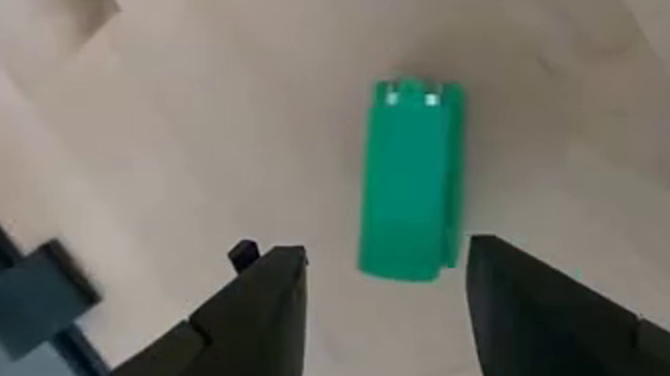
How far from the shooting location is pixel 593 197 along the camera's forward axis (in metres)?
0.130

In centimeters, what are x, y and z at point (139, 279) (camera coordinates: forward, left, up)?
(19.4, 5.9, -2.7)

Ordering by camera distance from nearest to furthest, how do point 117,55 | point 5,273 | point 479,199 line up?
1. point 479,199
2. point 117,55
3. point 5,273

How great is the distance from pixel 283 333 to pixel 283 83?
0.080 meters

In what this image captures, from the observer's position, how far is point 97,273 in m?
0.200

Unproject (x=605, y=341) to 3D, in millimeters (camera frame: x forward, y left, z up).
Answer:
(69, -28, -16)

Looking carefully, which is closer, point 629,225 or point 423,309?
point 629,225

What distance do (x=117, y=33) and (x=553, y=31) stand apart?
103 millimetres

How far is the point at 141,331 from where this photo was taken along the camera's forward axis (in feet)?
0.668

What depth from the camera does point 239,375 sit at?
0.203ft

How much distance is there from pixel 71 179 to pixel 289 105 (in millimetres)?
79

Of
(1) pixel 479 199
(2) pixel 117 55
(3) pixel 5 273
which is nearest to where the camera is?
(1) pixel 479 199

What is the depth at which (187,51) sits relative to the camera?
0.153 meters

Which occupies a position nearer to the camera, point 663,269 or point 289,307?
point 289,307

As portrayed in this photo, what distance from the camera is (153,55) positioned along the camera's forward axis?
0.157 metres

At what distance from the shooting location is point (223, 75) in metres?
0.152

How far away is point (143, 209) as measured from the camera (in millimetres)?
181

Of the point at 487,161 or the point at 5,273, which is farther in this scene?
the point at 5,273

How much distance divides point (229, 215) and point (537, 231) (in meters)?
0.077

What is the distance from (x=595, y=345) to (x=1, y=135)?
180mm

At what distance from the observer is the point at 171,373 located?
0.203ft

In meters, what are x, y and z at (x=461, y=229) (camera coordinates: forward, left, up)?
(0.145, -0.028, -0.009)

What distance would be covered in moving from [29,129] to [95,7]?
0.161 ft
